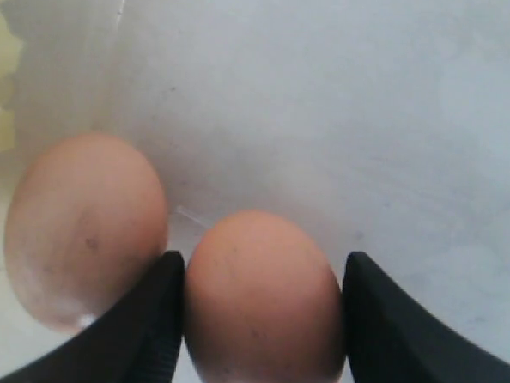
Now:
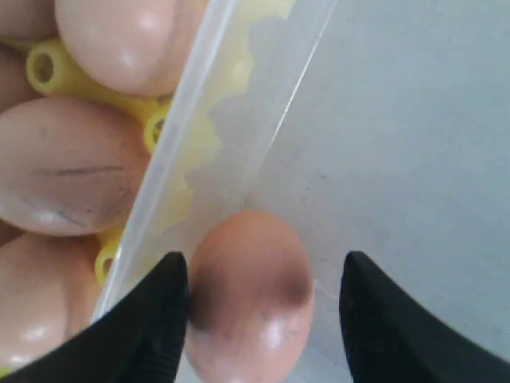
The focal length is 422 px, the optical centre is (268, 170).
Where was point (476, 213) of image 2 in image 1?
[336, 119]
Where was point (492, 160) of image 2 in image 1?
[348, 59]
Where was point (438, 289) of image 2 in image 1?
[304, 203]
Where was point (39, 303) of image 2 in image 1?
out of view
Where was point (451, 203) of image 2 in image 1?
[311, 111]
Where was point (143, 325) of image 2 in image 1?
on the gripper
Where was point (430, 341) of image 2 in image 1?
on the gripper
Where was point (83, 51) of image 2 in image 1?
out of view
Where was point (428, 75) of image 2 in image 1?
out of view
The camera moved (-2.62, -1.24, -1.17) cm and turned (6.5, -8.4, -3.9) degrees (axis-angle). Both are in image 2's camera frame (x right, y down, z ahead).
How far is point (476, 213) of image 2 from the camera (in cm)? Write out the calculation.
Same point in image 1: (336, 119)
Lens distortion: small
With the camera's turn undone = (336, 119) rotated by (-6.5, 8.4, 3.9) degrees = (403, 173)
Disparity in x = 403 - 476 = -73 px
Pixels from centre = 403 - 268 = 135 px
Depth = (focal length * move right - pixels from centre * move ahead) / disparity = (422 * (-2.62) - 135 * (-1.17)) / (-73) = (-1105.64 - (-157.95)) / (-73) = -947.69 / (-73) = 13.0 cm
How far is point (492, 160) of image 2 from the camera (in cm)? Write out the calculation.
Same point in image 1: (348, 59)
Lens distortion: small
With the camera's turn undone = (348, 59) rotated by (-6.5, 8.4, 3.9) degrees = (418, 113)
Disparity in x = 418 - 492 = -74 px
Pixels from centre = 418 - 268 = 150 px
Depth = (focal length * move right - pixels from centre * move ahead) / disparity = (422 * (-2.62) - 150 * (-1.17)) / (-74) = (-1105.64 - (-175.5)) / (-74) = -930.14 / (-74) = 12.6 cm
